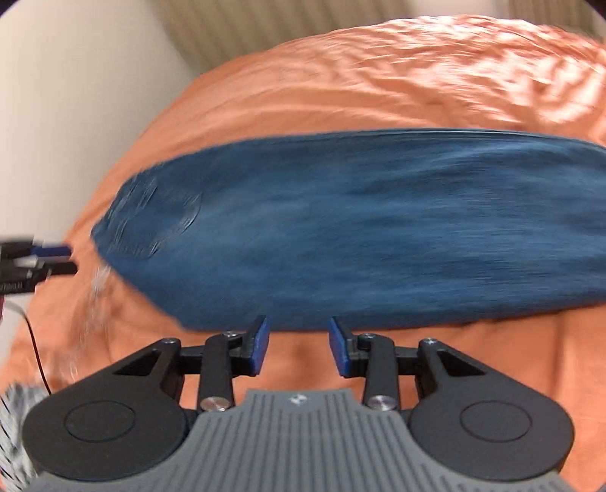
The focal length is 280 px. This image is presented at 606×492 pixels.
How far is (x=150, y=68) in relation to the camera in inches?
52.97

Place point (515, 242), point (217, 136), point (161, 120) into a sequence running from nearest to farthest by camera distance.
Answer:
point (515, 242)
point (217, 136)
point (161, 120)

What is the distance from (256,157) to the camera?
36.1cm

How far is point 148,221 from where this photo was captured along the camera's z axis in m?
0.361

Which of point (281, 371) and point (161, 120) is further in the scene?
point (161, 120)

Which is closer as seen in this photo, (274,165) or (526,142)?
(526,142)

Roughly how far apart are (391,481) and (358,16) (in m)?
1.794

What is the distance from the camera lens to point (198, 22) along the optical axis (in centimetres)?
134.1

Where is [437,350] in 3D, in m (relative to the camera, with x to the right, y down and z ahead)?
(0.043, 0.030, 0.078)

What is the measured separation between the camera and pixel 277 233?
264mm

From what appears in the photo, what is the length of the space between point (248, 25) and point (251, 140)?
162.3 cm

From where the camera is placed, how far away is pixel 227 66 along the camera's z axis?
918mm

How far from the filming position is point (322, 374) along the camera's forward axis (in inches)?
6.51

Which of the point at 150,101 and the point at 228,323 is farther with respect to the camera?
the point at 150,101

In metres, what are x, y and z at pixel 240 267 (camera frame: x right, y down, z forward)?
(-0.053, 0.012, 0.248)

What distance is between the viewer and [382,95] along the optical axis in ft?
1.174

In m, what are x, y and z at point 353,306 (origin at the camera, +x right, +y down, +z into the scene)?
(0.036, 0.036, 0.185)

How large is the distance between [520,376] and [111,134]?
1702mm

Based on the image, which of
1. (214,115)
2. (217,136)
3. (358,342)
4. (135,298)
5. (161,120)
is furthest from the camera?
(161,120)

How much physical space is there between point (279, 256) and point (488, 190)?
202 millimetres

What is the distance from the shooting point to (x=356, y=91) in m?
0.390

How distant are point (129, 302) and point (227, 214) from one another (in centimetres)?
16.1

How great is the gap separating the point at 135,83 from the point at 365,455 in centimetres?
189.5
